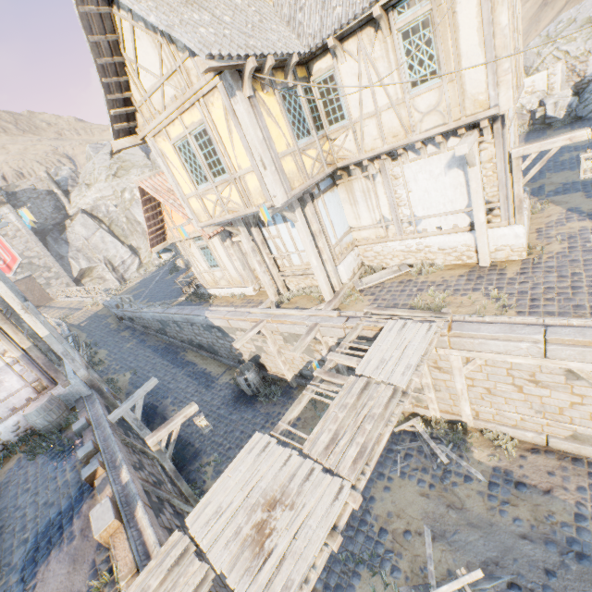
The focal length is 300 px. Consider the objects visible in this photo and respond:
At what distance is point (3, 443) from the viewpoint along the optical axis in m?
10.2

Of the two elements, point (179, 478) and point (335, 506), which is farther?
point (179, 478)

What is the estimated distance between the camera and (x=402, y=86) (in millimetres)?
7340

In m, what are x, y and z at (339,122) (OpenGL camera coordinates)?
(1.26, 5.09, -8.68)

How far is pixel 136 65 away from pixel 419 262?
9.90 m

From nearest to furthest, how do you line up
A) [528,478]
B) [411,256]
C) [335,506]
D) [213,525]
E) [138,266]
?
[335,506], [213,525], [528,478], [411,256], [138,266]

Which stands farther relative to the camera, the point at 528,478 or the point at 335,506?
the point at 528,478

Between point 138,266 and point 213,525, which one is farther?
point 138,266

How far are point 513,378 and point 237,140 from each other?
28.2 ft

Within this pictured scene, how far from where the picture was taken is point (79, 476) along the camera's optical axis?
785cm

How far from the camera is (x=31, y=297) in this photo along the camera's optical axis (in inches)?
1446

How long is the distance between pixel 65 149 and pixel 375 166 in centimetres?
8969

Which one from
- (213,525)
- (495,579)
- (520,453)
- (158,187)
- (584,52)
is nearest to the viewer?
(213,525)

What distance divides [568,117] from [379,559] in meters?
24.8

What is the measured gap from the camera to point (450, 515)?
685cm

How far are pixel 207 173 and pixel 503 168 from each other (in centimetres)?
790

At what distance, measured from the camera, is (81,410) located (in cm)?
1053

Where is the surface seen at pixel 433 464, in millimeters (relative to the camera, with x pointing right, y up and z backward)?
(3636, -4469, -7836)

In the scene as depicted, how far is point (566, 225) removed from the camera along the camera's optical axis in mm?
9039

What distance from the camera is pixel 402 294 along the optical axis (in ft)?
30.3

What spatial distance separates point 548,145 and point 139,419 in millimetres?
14021

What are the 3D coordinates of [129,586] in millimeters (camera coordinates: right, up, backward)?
(-2651, -4645, -4727)

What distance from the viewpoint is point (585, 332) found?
18.4 feet
